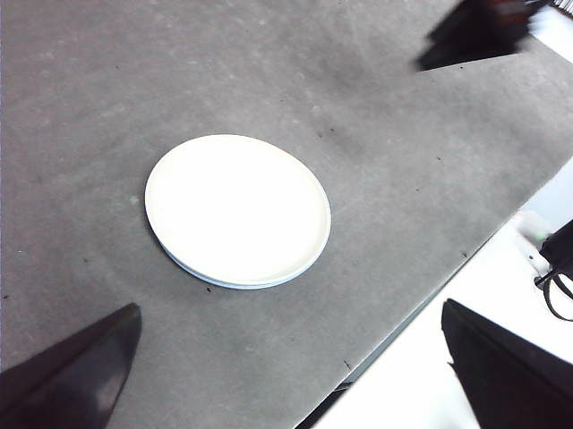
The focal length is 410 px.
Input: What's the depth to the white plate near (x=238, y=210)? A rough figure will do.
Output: Depth: 19 inches.
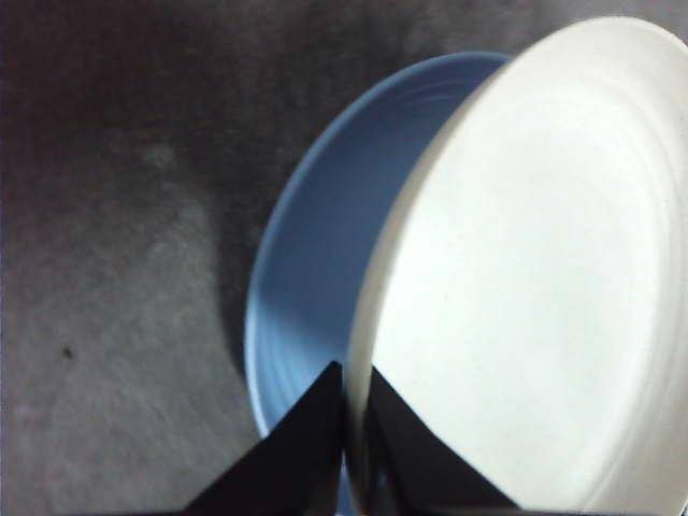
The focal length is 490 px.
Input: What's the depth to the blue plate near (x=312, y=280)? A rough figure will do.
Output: Depth: 8 inches.
